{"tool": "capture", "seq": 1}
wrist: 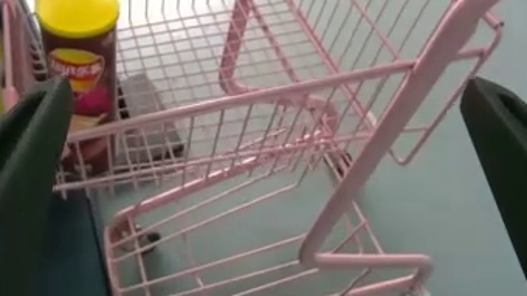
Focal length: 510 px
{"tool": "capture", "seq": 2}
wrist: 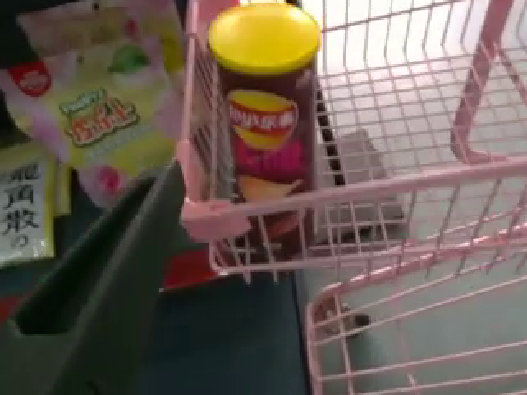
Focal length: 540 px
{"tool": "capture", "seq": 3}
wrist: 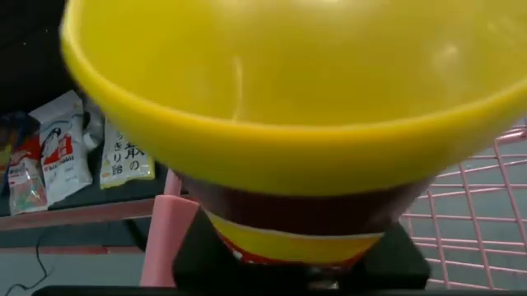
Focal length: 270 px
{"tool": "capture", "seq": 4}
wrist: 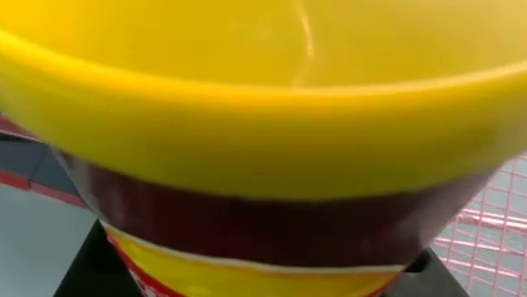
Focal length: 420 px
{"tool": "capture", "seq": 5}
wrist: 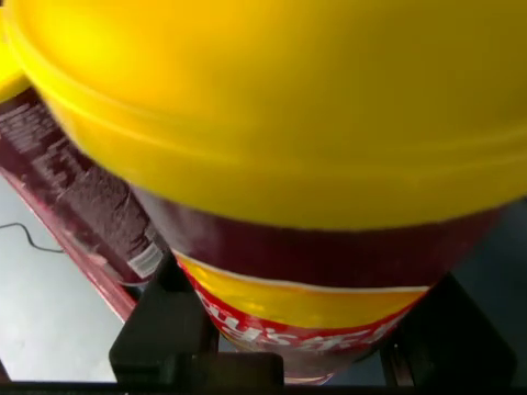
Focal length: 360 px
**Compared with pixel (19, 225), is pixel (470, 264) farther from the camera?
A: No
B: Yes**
A

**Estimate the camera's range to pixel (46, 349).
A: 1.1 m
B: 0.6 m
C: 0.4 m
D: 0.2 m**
A

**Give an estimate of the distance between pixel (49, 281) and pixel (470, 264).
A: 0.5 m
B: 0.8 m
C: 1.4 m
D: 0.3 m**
C

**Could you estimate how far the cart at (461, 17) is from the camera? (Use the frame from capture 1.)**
0.4 m

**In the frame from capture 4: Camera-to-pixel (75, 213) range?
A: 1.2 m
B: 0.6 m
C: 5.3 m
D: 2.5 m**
A

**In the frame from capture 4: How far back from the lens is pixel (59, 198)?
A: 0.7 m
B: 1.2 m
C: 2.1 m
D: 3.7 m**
B

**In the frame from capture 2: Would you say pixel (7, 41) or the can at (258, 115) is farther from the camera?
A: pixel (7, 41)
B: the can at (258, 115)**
A

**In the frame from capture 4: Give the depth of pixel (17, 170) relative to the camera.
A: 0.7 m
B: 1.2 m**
B

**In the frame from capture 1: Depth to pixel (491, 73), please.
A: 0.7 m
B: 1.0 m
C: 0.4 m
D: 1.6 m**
D

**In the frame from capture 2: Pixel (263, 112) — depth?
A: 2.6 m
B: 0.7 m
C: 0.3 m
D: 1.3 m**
C

